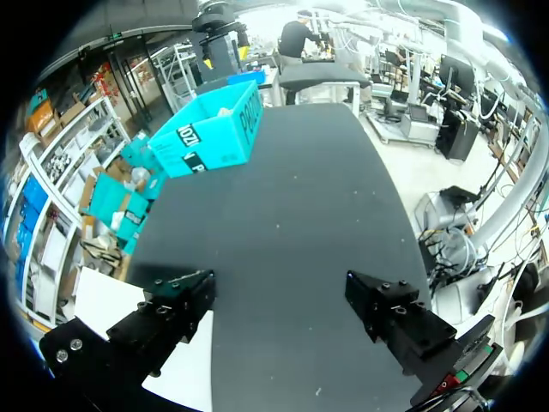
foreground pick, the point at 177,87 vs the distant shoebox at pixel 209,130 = The distant shoebox at pixel 209,130.
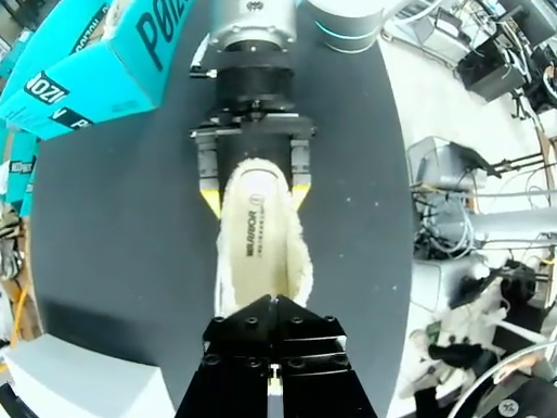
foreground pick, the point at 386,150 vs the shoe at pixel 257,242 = The shoe at pixel 257,242.
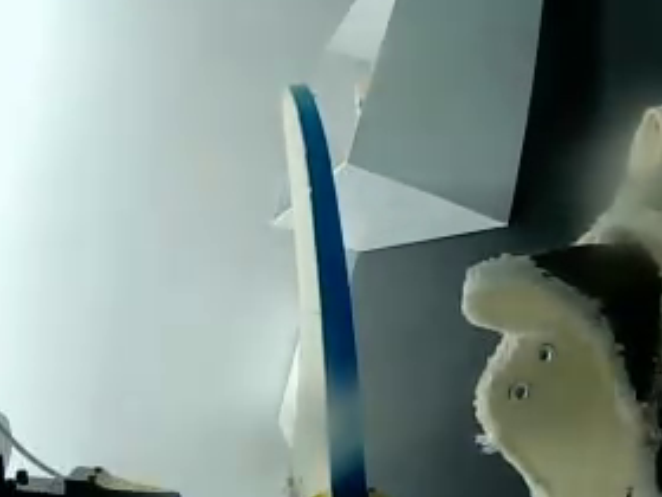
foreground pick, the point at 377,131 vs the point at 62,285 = The point at 377,131.
